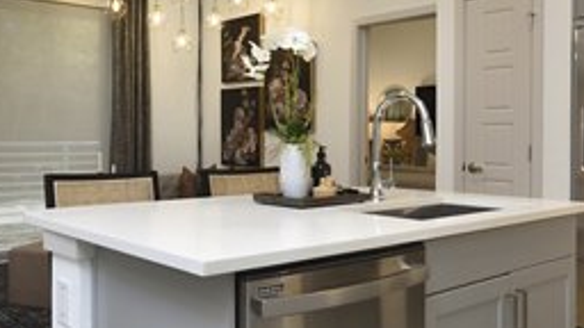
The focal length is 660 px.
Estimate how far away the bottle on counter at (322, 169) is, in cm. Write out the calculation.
Edges: (321, 144), (321, 185)
True size ≈ 15.4 cm
Size in the image = 185 - 144 = 41 px
Distance from the camera = focal length · true size / size in the image = 660 · 15.4 / 41 = 247.9 cm
